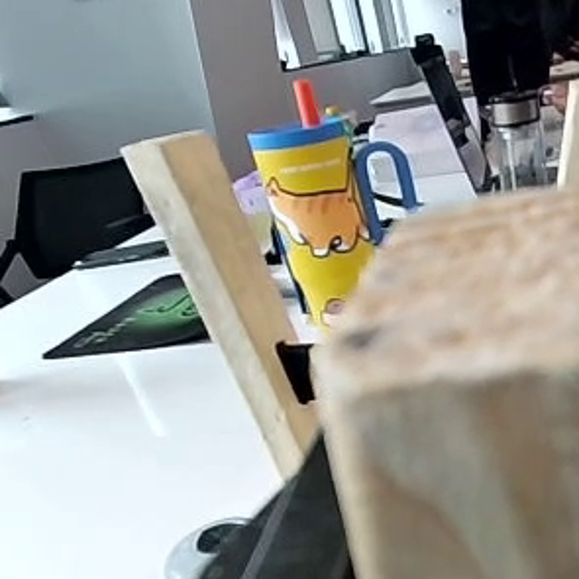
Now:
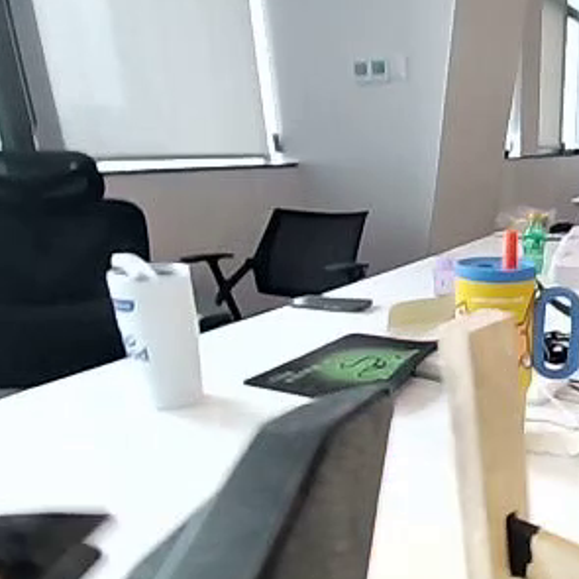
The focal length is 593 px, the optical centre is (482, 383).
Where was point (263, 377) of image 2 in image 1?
[66, 345]
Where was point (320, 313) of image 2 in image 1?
[116, 266]
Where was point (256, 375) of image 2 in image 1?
[56, 346]
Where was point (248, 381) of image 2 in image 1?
[48, 355]
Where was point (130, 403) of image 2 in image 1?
out of view
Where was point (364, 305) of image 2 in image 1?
[167, 245]
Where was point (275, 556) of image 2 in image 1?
on the gripper
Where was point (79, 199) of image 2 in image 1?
out of view
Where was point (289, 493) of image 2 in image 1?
on the gripper
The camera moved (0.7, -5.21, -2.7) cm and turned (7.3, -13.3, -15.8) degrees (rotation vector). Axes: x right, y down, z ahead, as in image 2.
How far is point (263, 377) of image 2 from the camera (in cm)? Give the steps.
In image 1: (66, 345)
Lens distortion: small
With the camera's turn undone = (66, 345) rotated by (-7.3, 13.3, 15.8) degrees = (259, 340)
Parallax in y = 340 - 377 = -37 px
Pixels from centre = 340 - 383 = -43 px
Depth = (focal length · move down - pixels from centre · move ahead) / parallax = (593 · (-5.21) - (-43) · (-2.7)) / (-37) = (-3089.53 - 116.1) / (-37) = -3205.63 / (-37) = 86.6 cm
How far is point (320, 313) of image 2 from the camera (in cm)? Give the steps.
In image 1: (116, 266)
Lens distortion: small
With the camera's turn undone = (116, 266) rotated by (-7.3, 13.3, 15.8) degrees = (319, 284)
Parallax in y = 284 - 313 = -29 px
Pixels from centre = 284 - 383 = -99 px
Depth = (focal length · move down - pixels from centre · move ahead) / parallax = (593 · (-5.21) - (-99) · (-2.7)) / (-29) = (-3089.53 - 267.3) / (-29) = -3356.83 / (-29) = 115.8 cm
